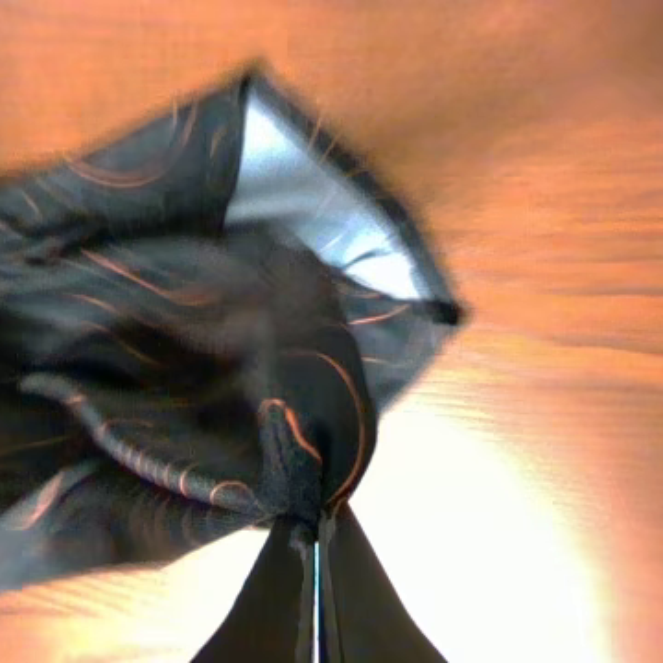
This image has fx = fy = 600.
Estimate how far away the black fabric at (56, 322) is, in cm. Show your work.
Actual size ≈ 25.3 cm
Edge pixels: (24, 178), (112, 564)
Size in the image = √((112 − 24)² + (564 − 178)²) = 396 px
Depth = focal length × actual size ÷ size in the image = 600 × 25.3 ÷ 396 = 38.3 cm
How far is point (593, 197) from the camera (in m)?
0.307
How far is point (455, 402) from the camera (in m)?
0.333
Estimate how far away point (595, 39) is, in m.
0.301
